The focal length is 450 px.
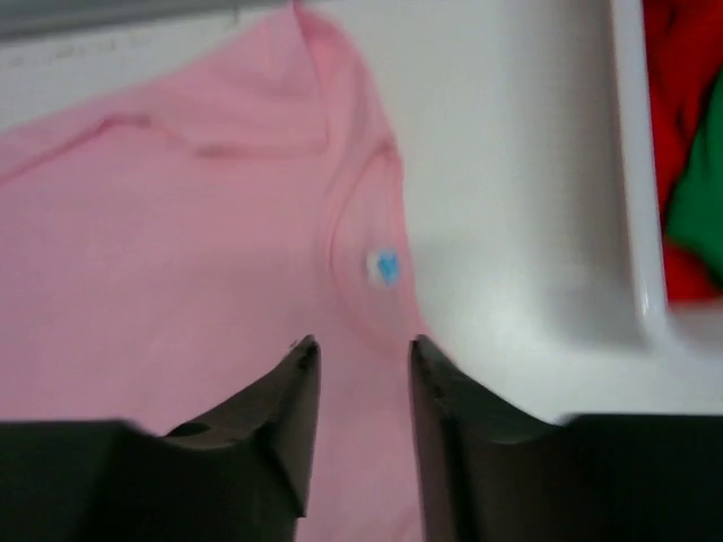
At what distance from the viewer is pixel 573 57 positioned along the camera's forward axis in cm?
33.1

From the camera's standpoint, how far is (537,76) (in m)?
0.334

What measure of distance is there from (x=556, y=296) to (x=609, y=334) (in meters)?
0.045

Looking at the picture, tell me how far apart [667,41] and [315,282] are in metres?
0.271

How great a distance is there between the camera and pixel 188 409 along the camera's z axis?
35.4cm

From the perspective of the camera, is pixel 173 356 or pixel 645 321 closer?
pixel 645 321

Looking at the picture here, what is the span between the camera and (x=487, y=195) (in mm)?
333

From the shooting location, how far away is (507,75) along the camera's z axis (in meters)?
0.337

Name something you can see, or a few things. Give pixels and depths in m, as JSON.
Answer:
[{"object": "basket", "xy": [633, 226], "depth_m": 0.229}]

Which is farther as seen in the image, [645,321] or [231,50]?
[231,50]

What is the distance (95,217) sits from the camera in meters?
0.376

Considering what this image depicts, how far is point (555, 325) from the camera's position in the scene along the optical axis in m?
0.321

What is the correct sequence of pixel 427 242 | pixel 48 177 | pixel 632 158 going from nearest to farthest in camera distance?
1. pixel 632 158
2. pixel 427 242
3. pixel 48 177

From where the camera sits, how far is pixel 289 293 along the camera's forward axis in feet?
1.142

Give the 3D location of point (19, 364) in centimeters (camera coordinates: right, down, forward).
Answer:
(-29.8, 7.7, 37.7)

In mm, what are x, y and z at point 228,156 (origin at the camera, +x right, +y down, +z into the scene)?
(-113, -96, 363)

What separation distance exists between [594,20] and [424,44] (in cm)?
12.8

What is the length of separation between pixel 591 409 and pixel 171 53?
0.439 meters
